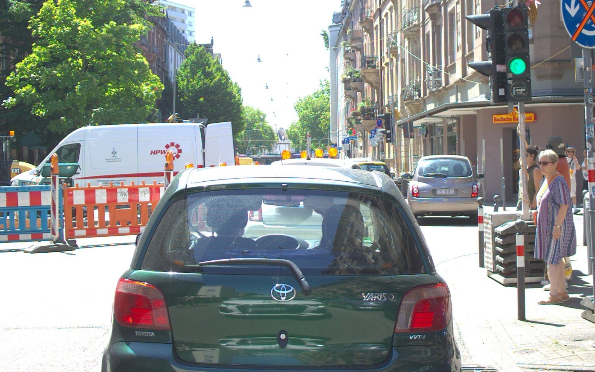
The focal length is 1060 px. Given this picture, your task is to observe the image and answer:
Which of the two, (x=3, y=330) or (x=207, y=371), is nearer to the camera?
(x=207, y=371)

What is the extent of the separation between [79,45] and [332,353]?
3720 centimetres

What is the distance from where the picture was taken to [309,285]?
4504mm

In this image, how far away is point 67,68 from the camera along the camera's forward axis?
1520 inches

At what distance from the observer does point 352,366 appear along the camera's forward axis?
4432 millimetres

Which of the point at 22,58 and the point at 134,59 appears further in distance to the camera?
the point at 22,58

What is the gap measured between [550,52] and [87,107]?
1955 centimetres

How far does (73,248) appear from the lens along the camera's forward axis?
18.3 metres

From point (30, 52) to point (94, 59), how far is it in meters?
8.36

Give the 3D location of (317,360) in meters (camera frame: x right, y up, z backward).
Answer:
(0.09, -0.74, -4.42)

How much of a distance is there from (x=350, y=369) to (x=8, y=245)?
1584 cm

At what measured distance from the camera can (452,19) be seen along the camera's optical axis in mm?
42753

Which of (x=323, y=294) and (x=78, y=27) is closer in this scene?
(x=323, y=294)

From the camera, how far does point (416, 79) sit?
5614 centimetres

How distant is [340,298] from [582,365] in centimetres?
420

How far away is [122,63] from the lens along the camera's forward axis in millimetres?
40228

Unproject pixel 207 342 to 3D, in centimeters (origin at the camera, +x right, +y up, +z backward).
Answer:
(-37, -67, -447)

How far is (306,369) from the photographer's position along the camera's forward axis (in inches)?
173

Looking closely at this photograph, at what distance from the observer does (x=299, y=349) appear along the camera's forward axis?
14.5 ft

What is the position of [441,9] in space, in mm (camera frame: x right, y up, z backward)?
(6075, 7162, -44319)

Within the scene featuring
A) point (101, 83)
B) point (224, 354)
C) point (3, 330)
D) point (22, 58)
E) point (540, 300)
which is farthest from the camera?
point (22, 58)

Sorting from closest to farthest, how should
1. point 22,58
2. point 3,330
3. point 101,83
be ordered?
1. point 3,330
2. point 101,83
3. point 22,58

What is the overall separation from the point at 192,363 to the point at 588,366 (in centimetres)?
454
